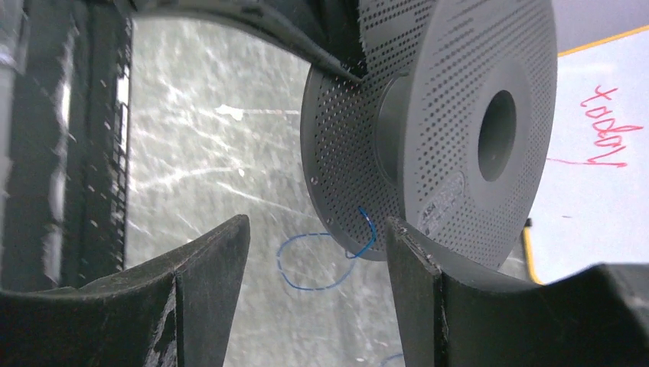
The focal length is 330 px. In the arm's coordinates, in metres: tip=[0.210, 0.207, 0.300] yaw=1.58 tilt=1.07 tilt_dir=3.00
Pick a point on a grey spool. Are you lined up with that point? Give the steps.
Grey spool: at (425, 138)
Going straight down, the gripper lands at: (266, 234)
Error right in the picture ≈ 0.043 m
Error up in the picture ≈ 0.038 m
Picture right, in the arm's axes = (cos(yaw), sin(yaw)) = (cos(1.58), sin(1.58)) = (-0.009, 1.000)
Picture up, in the arm's axes = (-sin(yaw), cos(yaw)) = (-1.000, -0.009)
Move = error right * picture right + error up * picture up = 0.043 * (-0.009, 1.000) + 0.038 * (-1.000, -0.009) = (-0.038, 0.043) m
Goal = tip + move = (0.210, 0.207) + (-0.038, 0.043) = (0.172, 0.250) m
Length of the move = sqrt((-0.038)^2 + 0.043^2) = 0.057 m
Lined up (within 0.02 m)? 0.057 >= 0.02, so no
